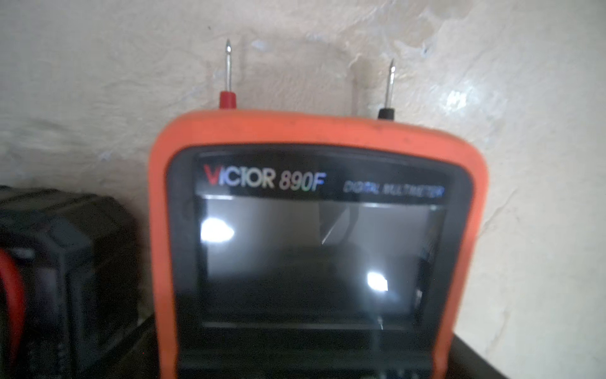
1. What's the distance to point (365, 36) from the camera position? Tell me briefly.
0.080 metres or so.
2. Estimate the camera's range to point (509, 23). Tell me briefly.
Looks like 0.083 metres.
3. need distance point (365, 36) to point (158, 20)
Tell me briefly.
Somewhere around 0.076 metres.
